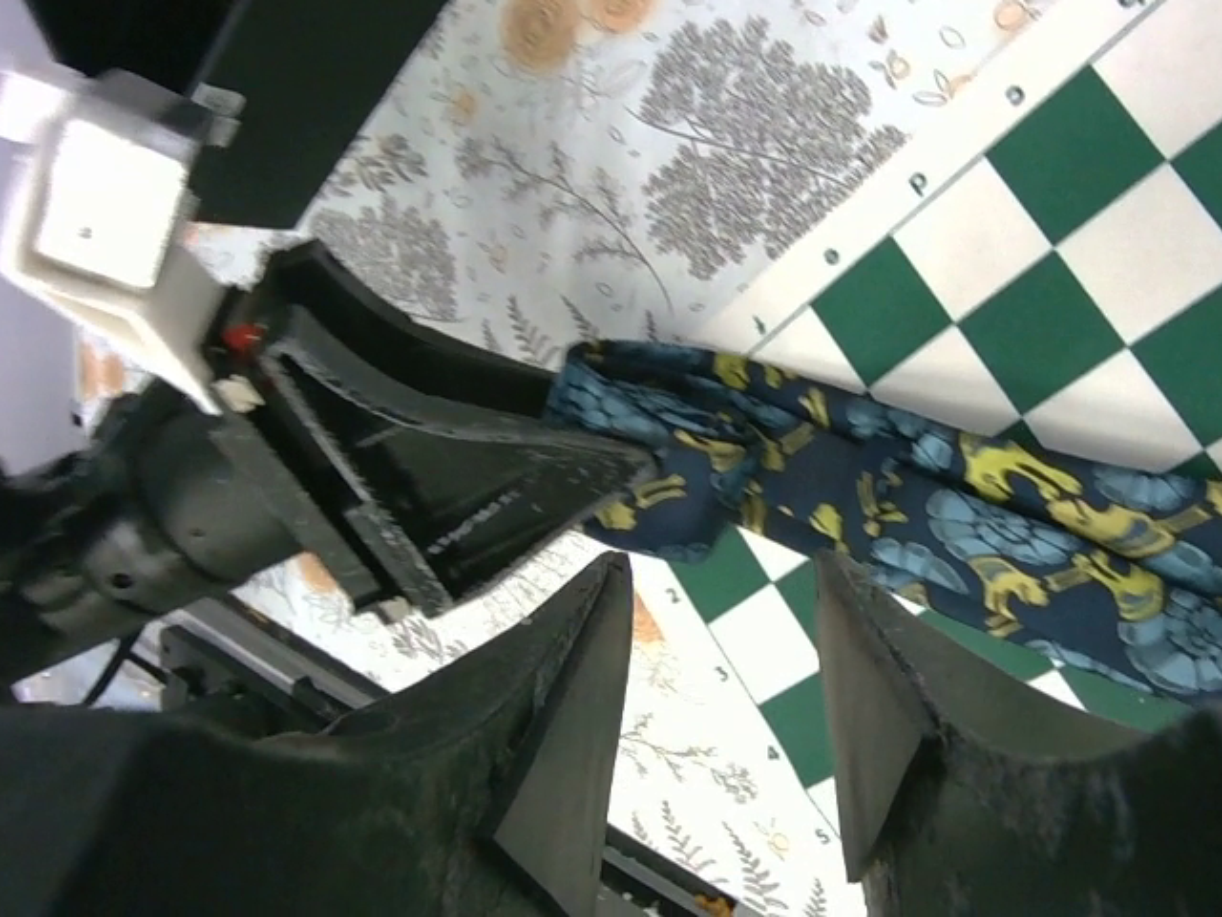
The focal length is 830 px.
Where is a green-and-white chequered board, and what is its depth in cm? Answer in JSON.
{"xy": [1175, 268], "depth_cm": 23.6}
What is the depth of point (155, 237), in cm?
18.7
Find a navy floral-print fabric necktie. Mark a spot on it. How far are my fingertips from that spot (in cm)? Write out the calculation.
Where the fingertips would meet: pixel (721, 569), depth ≈ 14.9 cm
Navy floral-print fabric necktie: pixel (1198, 587), depth ≈ 23.9 cm
Forward = object depth - fingertip depth = 23.9 - 14.9 = 9.0 cm
Right of the fingertips ≈ 13.9 cm
Down from the fingertips ≈ 1.7 cm
Total distance = √(forward² + right² + down²) = √(9.0² + 13.9² + 1.7²) = 16.6 cm
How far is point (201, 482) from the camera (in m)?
0.229
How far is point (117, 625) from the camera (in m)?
0.245
